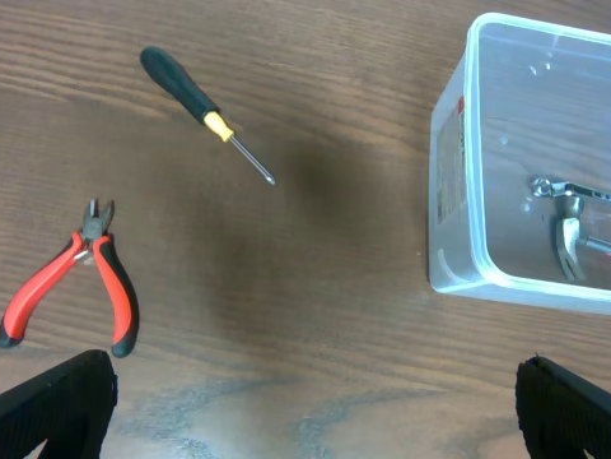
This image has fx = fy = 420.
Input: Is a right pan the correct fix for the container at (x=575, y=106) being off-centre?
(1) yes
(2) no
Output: (1)
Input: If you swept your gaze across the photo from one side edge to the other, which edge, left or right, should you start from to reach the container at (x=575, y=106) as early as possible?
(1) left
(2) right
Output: (2)
